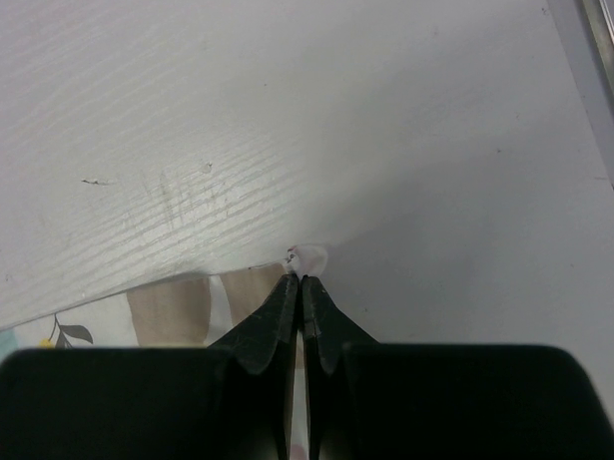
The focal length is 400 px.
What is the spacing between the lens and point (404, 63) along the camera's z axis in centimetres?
13.9

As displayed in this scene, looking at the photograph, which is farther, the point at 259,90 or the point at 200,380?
the point at 259,90

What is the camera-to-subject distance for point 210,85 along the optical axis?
0.141 meters

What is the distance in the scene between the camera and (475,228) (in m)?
0.146

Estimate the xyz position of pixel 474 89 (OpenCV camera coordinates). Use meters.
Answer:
(0.059, -0.050, 0.139)

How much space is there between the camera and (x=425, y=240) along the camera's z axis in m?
0.146

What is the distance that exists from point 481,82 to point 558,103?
0.093ft

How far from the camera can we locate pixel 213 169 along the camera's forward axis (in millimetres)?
145

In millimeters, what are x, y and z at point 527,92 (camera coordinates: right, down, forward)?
(78, -49, 139)

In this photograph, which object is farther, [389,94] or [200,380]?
[389,94]

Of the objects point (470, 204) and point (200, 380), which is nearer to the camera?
point (200, 380)

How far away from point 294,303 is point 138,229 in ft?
0.244

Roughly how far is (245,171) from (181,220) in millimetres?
31

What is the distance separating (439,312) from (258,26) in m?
0.124

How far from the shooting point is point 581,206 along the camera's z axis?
0.144m

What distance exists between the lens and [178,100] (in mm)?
142

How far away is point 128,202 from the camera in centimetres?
14.8

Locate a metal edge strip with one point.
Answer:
(597,31)
